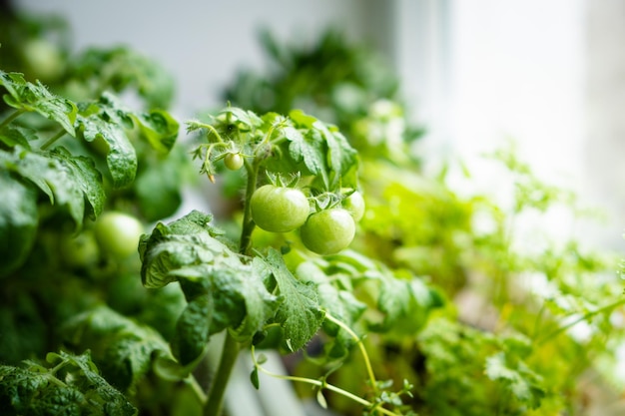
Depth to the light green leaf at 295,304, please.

33.2 centimeters

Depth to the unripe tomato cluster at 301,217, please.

34.4 centimeters

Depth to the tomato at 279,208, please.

33.8 centimeters

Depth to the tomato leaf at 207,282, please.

30.6 centimeters

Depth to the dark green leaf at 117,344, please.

40.7 centimeters

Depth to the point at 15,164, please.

30.0 centimeters

